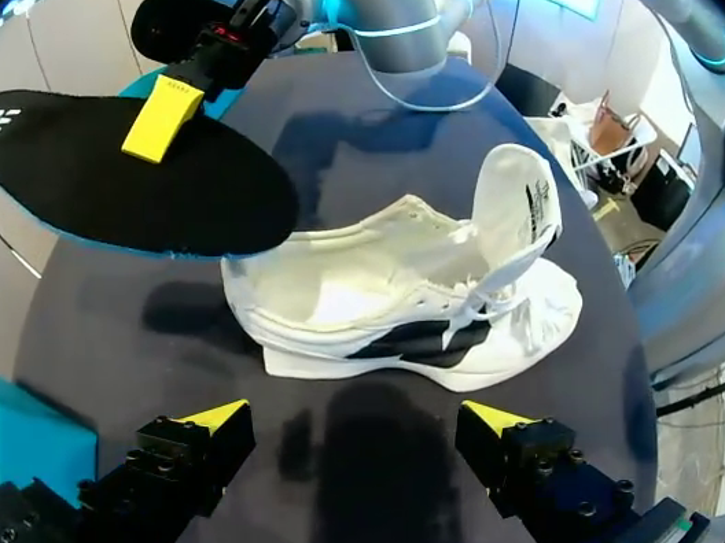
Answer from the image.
The spot at <368, 161> — depth? Round it.
Answer: The spot at <368, 161> appears at a camera distance of 15 in.
Find the distance between the spot at <198, 461> and the camera. Round it.
Answer: The spot at <198, 461> has a depth from the camera of 2 in.
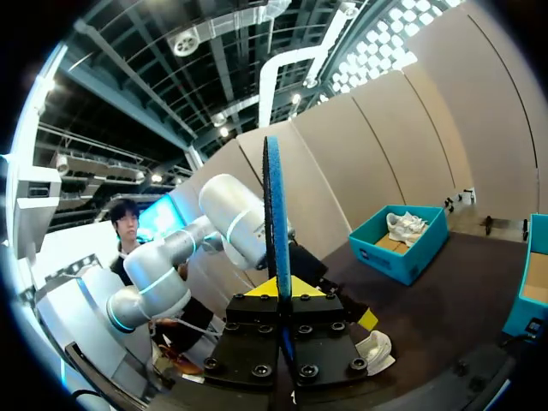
The insole at <276, 214> — depth? Round it.
Answer: The insole at <276, 214> appears at a camera distance of 4 in.
Find the distance between the spot at <359, 113> and the camera. Round it.
Answer: The spot at <359, 113> has a depth from the camera of 69 in.
